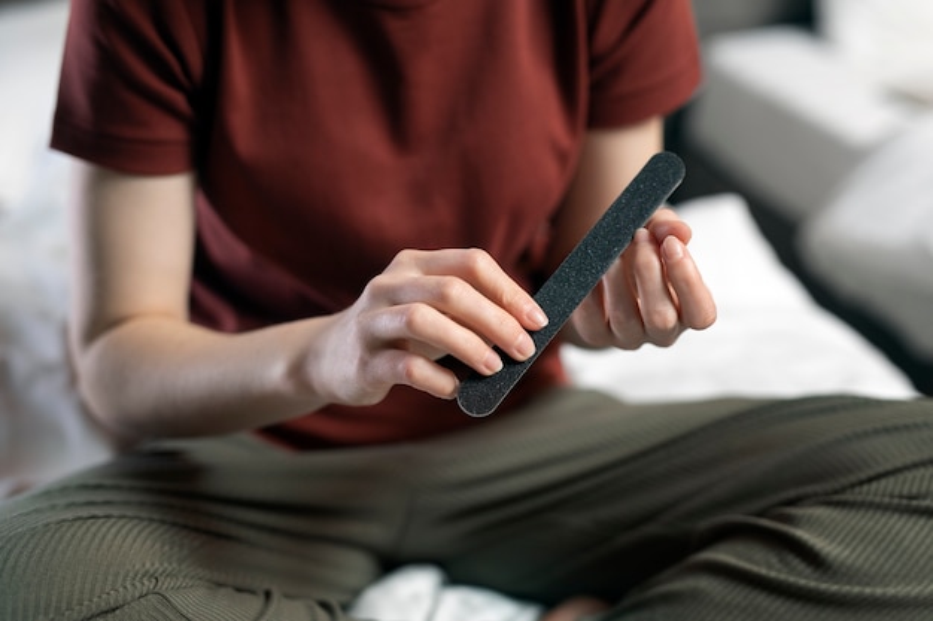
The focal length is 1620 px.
1. what depth is the nail file at 580,274 at
Round it.
33 inches.
2. what depth is point 455,140 at
Round it.
40 inches.
3. what depth is point 438,307 at
Round it.
32 inches.
4. what depth is point 318,104 at
Round it.
39 inches.
5. what depth is point 93,115 at
Round it.
38 inches.
6. Measure how far point 93,115 and the nail file at 580,274 are from each other. Round it.
13 inches.
